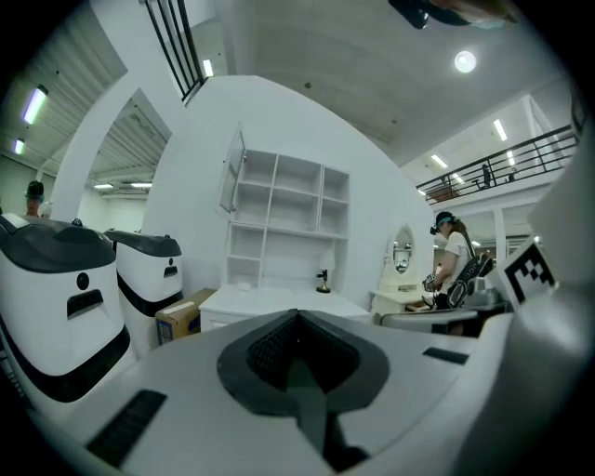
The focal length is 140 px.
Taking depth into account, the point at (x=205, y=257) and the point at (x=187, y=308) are 0.60 m apart.
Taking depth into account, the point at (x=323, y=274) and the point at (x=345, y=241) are 0.36 m apart.
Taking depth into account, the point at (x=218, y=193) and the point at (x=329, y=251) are 0.97 m apart.
